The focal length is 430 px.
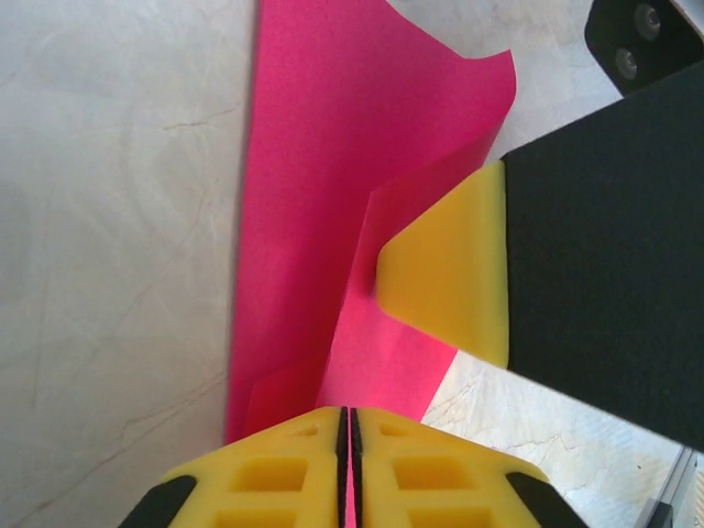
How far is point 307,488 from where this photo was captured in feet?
0.195

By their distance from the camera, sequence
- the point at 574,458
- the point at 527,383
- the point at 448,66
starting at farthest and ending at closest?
the point at 574,458
the point at 527,383
the point at 448,66

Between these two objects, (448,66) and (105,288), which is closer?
(105,288)

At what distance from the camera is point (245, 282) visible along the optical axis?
0.316ft

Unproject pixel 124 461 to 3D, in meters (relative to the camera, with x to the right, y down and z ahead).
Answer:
(-0.042, 0.037, 0.080)

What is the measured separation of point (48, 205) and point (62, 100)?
18 millimetres

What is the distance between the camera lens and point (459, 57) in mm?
152

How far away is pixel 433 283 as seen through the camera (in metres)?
0.085

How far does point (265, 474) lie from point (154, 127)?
0.217 ft

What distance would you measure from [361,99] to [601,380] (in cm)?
9.0

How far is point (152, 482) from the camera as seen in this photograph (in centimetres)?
8.4

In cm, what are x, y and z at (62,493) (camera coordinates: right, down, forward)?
(-4.9, 3.9, 7.4)

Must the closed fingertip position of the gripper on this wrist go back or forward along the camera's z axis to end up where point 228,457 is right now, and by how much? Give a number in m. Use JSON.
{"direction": "back", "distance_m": 0.025}

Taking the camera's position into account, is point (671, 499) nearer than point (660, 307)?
No

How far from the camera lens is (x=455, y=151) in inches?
6.04

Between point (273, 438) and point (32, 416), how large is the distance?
40 mm

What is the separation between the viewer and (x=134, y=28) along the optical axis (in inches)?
3.10

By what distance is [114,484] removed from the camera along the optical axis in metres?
0.079

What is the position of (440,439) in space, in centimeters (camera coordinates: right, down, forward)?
(1.6, 2.9, 7.3)

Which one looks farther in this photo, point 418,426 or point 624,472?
point 624,472

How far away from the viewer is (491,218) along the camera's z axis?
74mm

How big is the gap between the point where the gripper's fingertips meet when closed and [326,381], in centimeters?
2.1

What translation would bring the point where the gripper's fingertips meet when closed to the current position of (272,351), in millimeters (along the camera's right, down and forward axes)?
(-18, -15, 8)

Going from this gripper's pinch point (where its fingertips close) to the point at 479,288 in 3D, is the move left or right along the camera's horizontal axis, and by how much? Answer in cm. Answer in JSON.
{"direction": "right", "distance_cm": 2.2}

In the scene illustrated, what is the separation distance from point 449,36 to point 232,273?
11.4cm

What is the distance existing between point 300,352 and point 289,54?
0.236 feet

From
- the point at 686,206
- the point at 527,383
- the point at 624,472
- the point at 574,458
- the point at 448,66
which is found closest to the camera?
the point at 686,206
